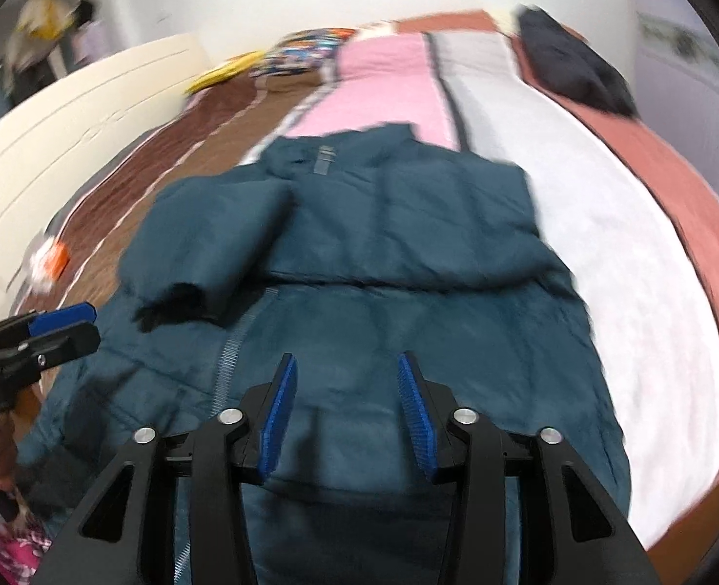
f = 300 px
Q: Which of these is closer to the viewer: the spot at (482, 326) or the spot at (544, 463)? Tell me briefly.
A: Going with the spot at (544, 463).
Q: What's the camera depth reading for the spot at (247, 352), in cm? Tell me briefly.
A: About 20.1 centimetres.
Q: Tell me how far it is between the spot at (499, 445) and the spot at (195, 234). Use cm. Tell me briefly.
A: Looks like 27.6 centimetres.
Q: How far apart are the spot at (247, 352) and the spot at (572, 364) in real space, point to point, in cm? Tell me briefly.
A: Somewhere around 22.8 centimetres.
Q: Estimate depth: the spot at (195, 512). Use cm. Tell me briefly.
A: Somewhere near 4.3 centimetres.
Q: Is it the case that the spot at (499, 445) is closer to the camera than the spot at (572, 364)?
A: yes
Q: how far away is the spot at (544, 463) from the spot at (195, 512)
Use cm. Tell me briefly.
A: About 8.3 centimetres.
